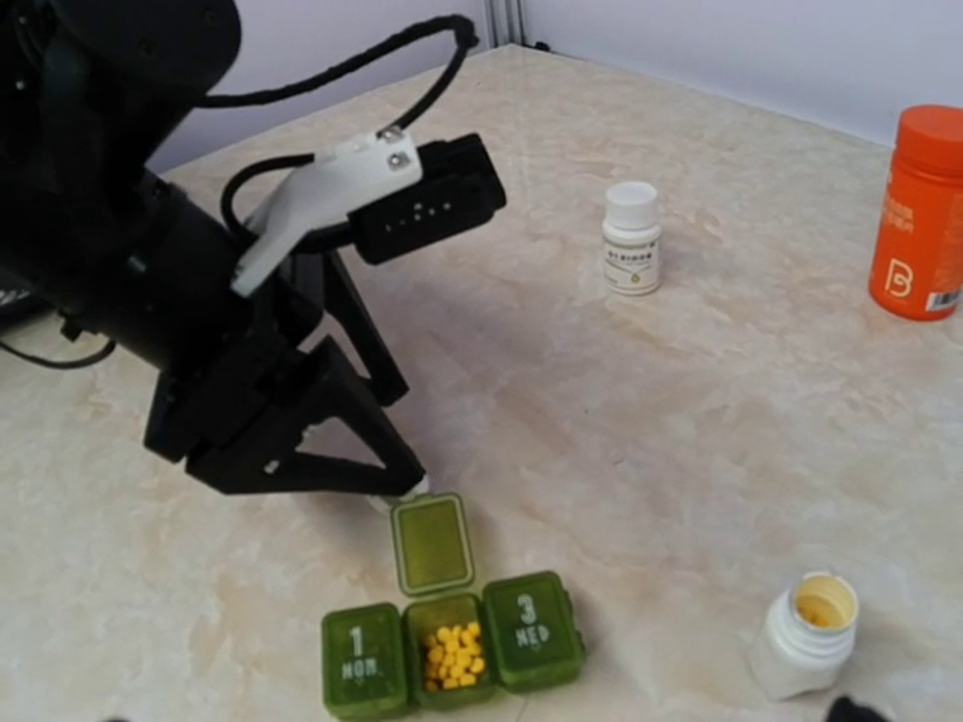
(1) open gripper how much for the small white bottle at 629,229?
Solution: 3.1 centimetres
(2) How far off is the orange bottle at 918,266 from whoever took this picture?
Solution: 36.9 centimetres
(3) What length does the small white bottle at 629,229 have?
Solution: 6.3 centimetres
